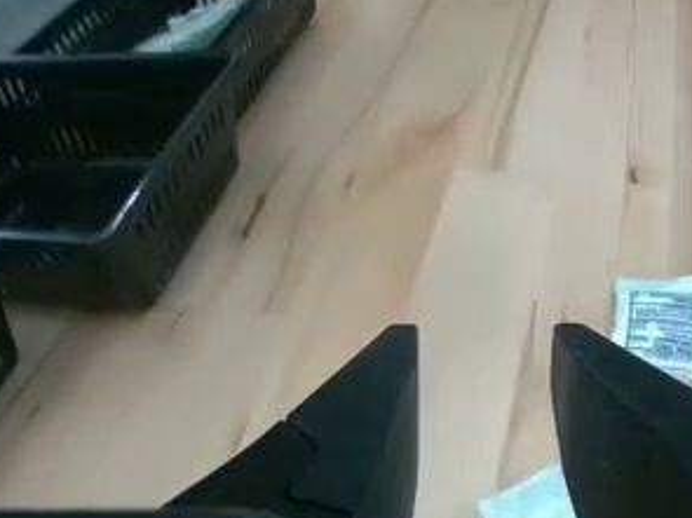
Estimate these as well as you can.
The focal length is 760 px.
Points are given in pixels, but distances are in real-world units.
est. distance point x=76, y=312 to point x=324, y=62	0.190 m
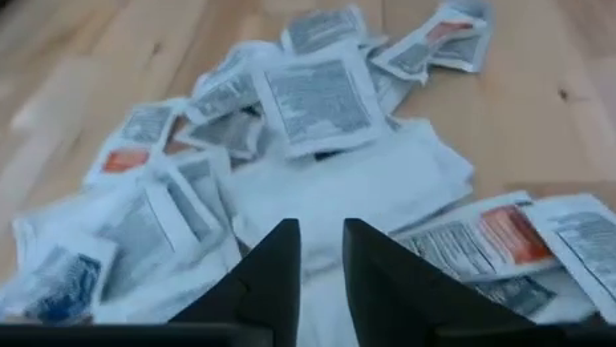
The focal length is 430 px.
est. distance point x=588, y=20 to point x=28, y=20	0.401 m
